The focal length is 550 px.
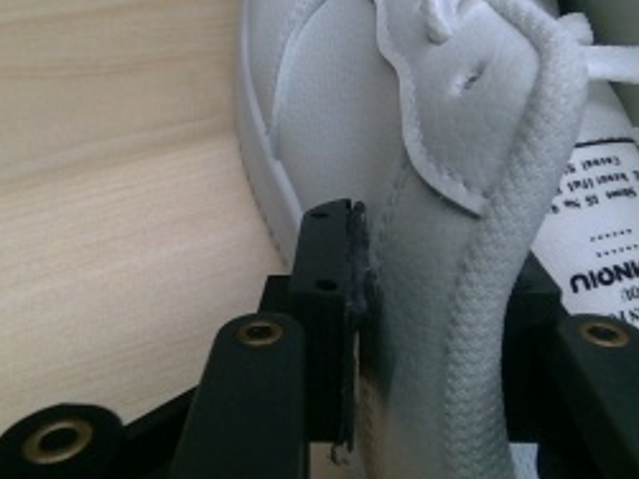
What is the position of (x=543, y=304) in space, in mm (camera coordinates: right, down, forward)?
(31, 9, 76)

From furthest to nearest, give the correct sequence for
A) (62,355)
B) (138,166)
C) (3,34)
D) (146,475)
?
(3,34)
(138,166)
(62,355)
(146,475)

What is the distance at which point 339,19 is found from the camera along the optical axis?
0.13 metres

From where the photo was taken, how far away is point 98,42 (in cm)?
19.7

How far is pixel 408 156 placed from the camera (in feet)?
0.28

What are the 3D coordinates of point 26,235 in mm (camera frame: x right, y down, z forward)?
(-83, -1, 162)

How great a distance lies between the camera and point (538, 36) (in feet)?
0.26

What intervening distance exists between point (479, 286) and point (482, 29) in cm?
4.3

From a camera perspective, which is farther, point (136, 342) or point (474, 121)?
point (136, 342)

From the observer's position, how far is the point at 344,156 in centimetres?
11.8

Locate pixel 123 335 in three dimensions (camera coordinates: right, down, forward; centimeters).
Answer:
(-5.2, 2.5, 15.1)

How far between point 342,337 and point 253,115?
0.10m

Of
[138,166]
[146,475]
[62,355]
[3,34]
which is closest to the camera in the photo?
[146,475]

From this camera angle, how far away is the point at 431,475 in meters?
0.08

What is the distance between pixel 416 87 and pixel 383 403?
0.05 meters

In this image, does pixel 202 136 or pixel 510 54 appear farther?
pixel 202 136

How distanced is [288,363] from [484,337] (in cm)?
2.7

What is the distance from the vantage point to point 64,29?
199mm

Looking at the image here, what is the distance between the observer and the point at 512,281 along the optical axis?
75mm

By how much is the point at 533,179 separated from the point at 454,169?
0.01m

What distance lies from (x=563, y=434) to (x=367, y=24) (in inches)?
3.60

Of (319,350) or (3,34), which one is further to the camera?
(3,34)

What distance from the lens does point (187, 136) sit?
182 millimetres
